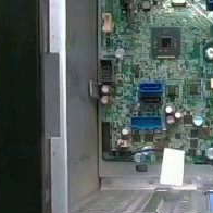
| depth of point [37, 47] | 16.9 centimetres |
| spatial distance point [6, 166] to point [37, 47] | 4.6 centimetres |
| farther one between point [108, 30] and point [3, 77] | Point [108, 30] |
